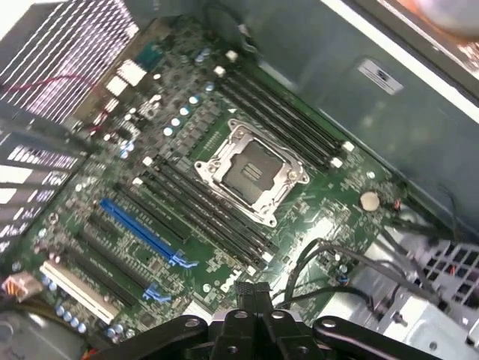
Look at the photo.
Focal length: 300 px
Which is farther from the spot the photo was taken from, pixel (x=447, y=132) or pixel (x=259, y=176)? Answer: Pixel (x=259, y=176).
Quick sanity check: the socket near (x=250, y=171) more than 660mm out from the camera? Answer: No.
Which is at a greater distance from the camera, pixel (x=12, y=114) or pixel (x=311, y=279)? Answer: Pixel (x=311, y=279).
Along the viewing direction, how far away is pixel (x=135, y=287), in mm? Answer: Around 296mm.
